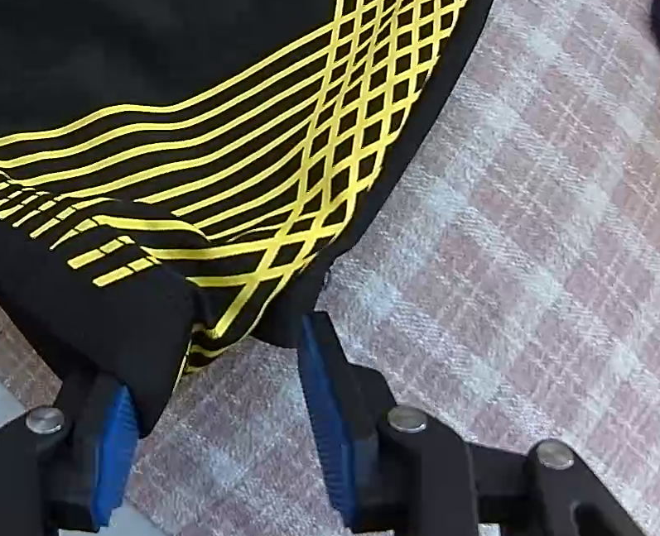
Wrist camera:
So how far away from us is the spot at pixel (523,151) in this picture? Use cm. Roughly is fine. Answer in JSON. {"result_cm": 19}
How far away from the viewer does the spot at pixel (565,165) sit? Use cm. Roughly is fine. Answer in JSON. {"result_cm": 19}
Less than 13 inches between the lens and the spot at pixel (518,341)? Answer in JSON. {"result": true}
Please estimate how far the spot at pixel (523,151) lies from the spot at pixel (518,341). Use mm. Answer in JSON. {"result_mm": 72}
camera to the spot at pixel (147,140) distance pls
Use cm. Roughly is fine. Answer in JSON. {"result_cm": 15}
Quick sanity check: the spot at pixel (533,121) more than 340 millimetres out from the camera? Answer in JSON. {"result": false}
